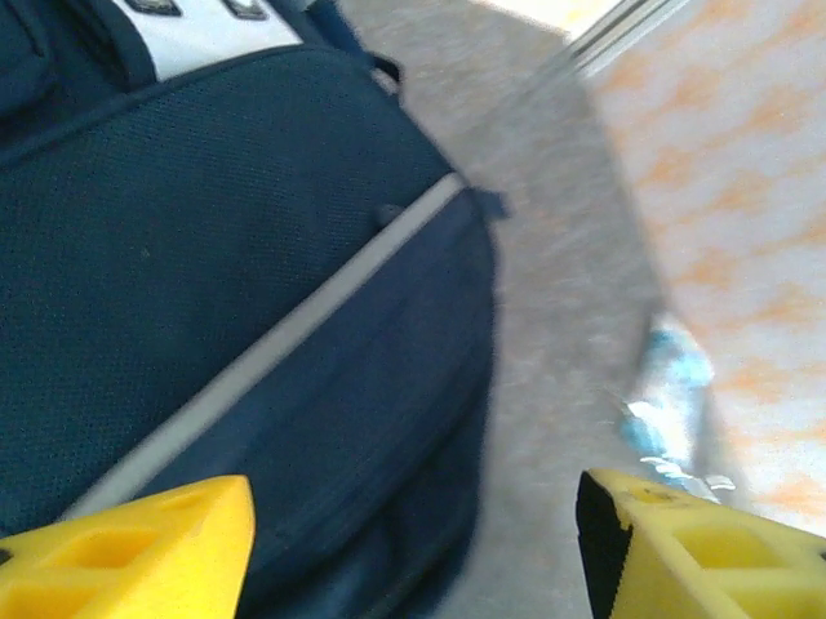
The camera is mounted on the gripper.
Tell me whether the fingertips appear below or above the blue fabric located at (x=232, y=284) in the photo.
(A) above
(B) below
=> B
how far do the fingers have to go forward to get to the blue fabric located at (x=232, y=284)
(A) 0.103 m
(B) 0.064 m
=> A
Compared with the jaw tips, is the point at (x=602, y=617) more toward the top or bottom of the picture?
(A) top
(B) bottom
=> B
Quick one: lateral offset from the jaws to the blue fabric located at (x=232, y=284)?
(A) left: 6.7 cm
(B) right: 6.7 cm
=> A
